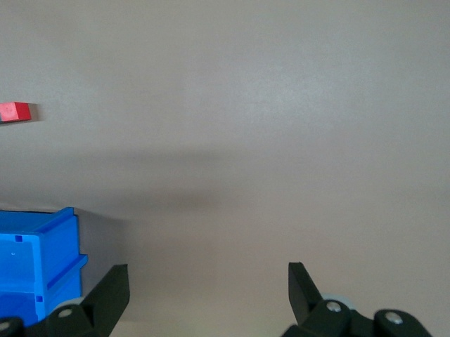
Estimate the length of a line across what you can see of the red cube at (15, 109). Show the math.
Real span ≈ 3.8 cm
Edges: (15, 102), (15, 121)
Span in the image = 121 - 102 = 19 px
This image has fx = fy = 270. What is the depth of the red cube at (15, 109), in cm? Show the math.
Depth = focal length · real span / span in the image = 270 · 3.8 / 19 = 54.0 cm
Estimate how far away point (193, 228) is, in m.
0.612
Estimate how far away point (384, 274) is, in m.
0.611
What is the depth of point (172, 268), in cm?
63.3
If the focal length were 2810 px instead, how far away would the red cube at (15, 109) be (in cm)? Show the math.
Depth = focal length · real span / span in the image = 2810 · 3.8 / 19 = 562.0 cm
